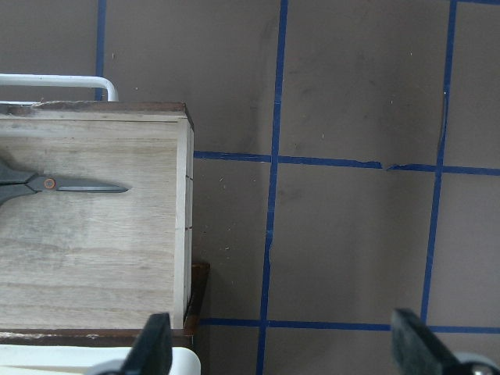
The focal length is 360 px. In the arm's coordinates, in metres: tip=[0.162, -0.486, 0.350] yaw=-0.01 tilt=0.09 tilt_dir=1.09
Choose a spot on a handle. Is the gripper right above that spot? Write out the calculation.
Handle: pixel (8, 80)
Going straight down, the gripper lands at: (252, 224)
Gap right in the picture ≈ -0.246 m
Gap up in the picture ≈ 0.168 m
Picture right, in the arm's axes = (cos(yaw), sin(yaw)) = (cos(-0.01), sin(-0.01)) = (1.000, -0.010)
Picture up, in the arm's axes = (-sin(yaw), cos(yaw)) = (0.010, 1.000)
Move = gap right · picture right + gap up · picture up = -0.246 · (1.000, -0.010) + 0.168 · (0.010, 1.000) = (-0.244, 0.170) m
Target = tip + move = (0.162, -0.486) + (-0.244, 0.170) = (-0.082, -0.316) m
Distance to move = √((-0.244)² + 0.170²) = 0.297 m
Lined up (within 0.02 m)? 0.297 ≥ 0.02, so no
